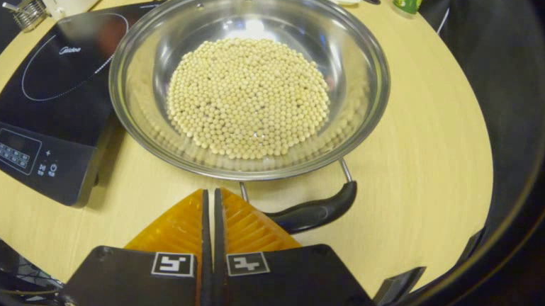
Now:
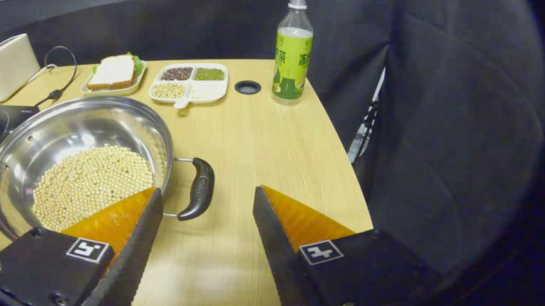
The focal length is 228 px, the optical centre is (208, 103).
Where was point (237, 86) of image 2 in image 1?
out of view
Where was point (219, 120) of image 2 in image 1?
[368, 24]
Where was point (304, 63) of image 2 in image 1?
out of view
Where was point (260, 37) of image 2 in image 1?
out of view
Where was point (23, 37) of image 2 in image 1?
out of view
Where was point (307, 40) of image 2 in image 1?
out of view
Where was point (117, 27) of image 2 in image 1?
out of view
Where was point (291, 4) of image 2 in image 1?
out of view
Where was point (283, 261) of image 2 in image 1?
on the gripper
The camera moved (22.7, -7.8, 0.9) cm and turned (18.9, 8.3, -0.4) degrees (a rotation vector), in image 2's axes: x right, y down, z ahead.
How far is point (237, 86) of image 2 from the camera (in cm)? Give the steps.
Same point in image 1: out of view, so can't triangulate
Depth by eye ≈ 48.1 cm
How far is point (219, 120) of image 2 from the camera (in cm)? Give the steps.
Same point in image 1: (368, 24)
Lens distortion: too large to triangulate
Depth by eye ≈ 39.0 cm
